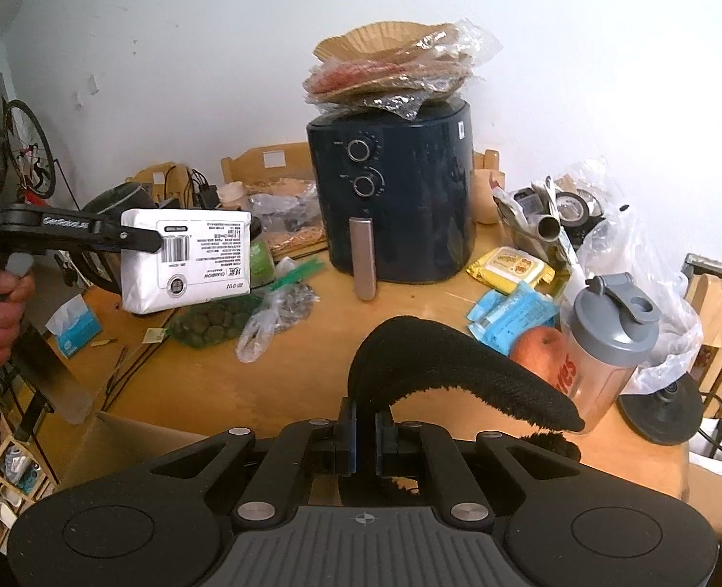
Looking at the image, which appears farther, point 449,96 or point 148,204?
point 148,204

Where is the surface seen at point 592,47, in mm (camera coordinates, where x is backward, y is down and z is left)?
(-508, -524, -472)

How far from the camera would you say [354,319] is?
22.63 inches

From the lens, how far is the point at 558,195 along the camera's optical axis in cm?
51.8

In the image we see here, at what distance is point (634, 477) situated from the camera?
0.957 ft

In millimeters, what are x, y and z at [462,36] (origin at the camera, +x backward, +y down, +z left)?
(-378, -342, -130)

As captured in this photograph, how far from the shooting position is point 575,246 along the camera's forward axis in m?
0.487

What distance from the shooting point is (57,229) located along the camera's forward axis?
0.181 metres

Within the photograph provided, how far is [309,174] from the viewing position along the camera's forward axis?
0.959 metres

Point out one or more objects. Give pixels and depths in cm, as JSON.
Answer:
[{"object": "black fuzzy cloth", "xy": [446, 366], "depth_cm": 11.7}, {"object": "apple", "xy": [538, 349], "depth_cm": 39.8}, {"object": "tissue pack", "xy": [187, 259], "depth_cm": 30.1}]

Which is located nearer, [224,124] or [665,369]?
[665,369]

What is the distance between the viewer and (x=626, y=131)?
58.0cm

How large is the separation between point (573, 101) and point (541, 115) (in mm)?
86

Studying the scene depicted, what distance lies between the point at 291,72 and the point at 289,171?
11.37 inches

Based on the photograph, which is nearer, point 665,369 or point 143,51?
point 665,369

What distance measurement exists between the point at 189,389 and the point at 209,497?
1.692 ft

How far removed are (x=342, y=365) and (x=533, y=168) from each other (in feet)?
2.057

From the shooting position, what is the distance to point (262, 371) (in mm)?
514
